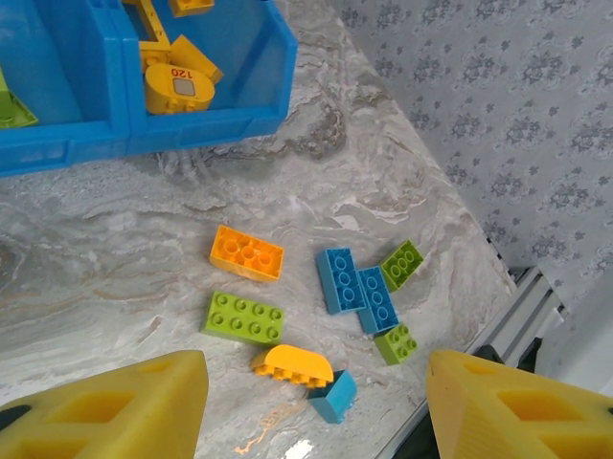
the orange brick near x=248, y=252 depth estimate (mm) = 335
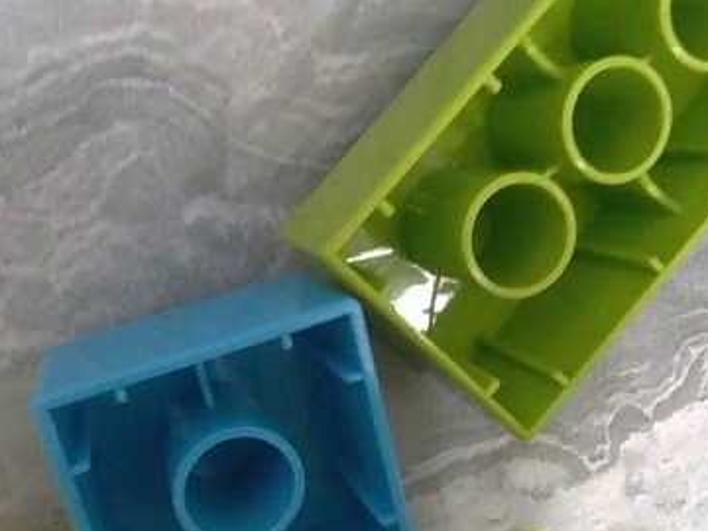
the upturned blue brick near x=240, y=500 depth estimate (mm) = 82
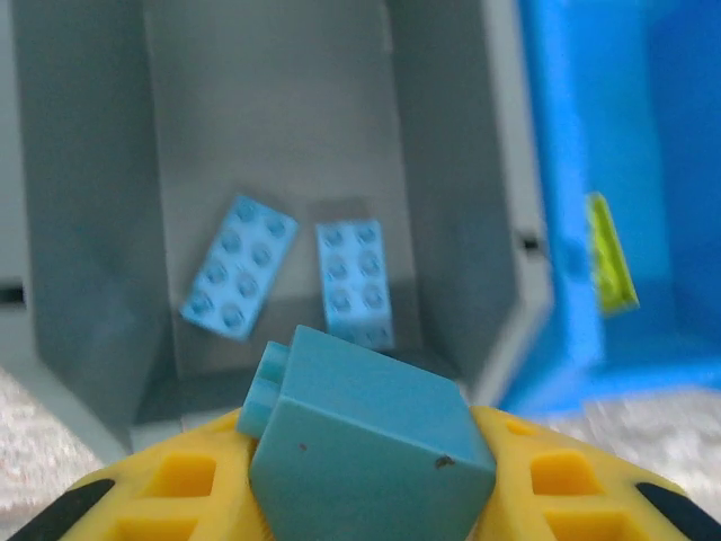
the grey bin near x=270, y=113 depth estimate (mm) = 236
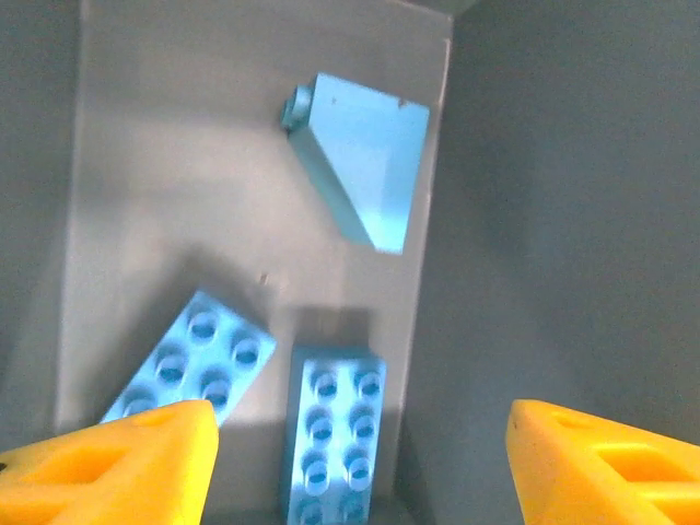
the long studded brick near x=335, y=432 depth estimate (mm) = 153
